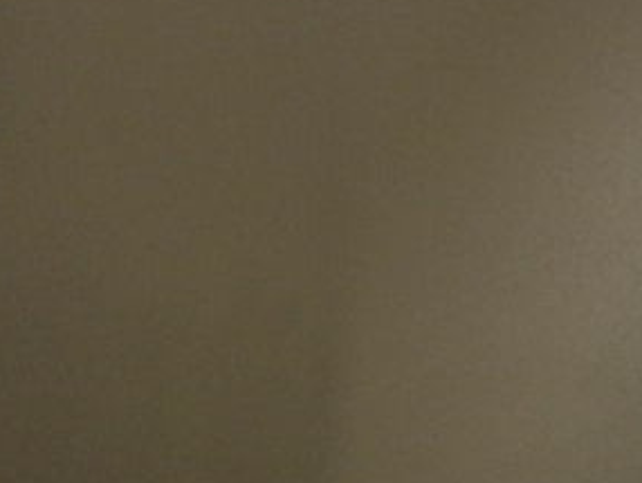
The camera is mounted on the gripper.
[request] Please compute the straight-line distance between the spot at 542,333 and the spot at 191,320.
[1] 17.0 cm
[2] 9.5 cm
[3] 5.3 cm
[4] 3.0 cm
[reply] [2] 9.5 cm
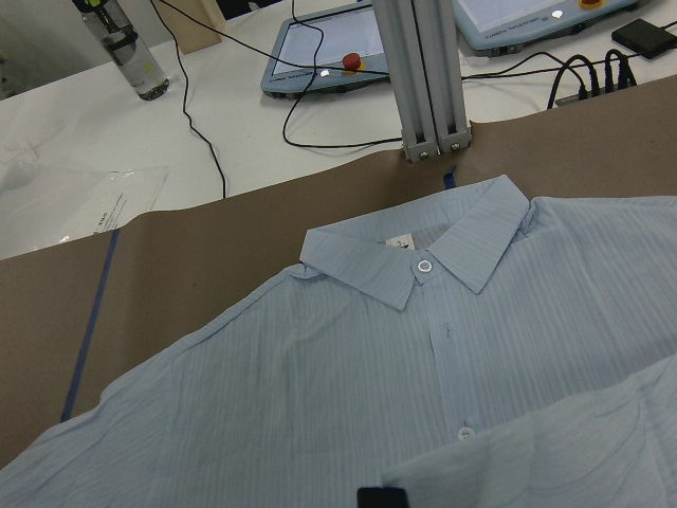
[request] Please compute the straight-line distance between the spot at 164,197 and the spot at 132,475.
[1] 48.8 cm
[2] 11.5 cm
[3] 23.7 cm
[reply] [1] 48.8 cm
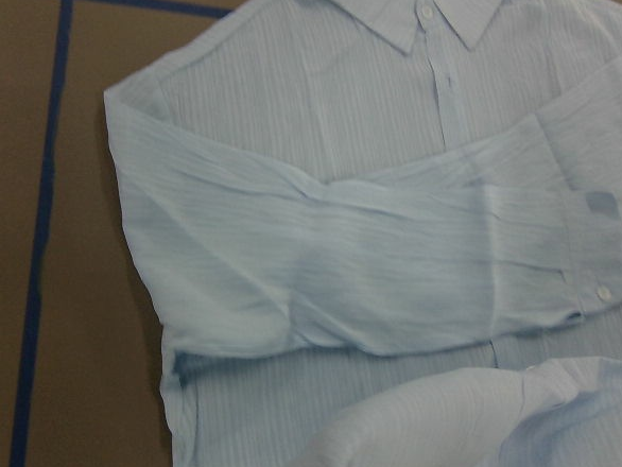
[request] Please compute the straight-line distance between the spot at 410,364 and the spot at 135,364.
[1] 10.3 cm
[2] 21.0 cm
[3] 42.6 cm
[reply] [2] 21.0 cm
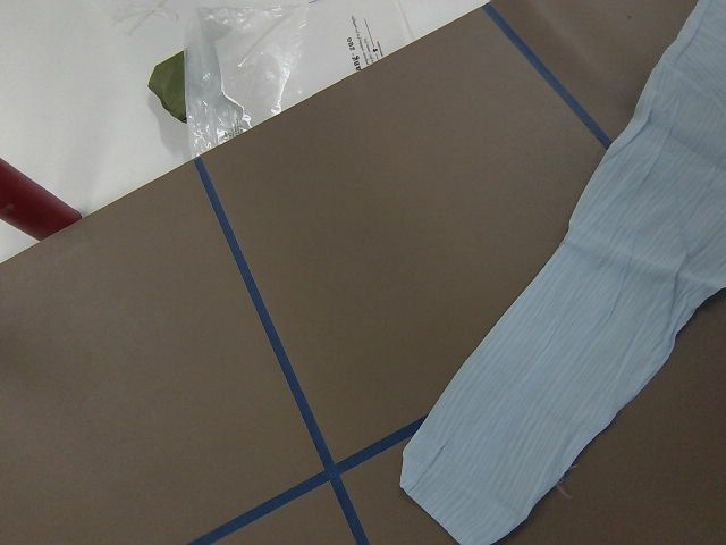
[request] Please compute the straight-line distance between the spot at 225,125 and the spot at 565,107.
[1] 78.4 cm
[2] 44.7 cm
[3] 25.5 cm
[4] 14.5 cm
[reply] [2] 44.7 cm
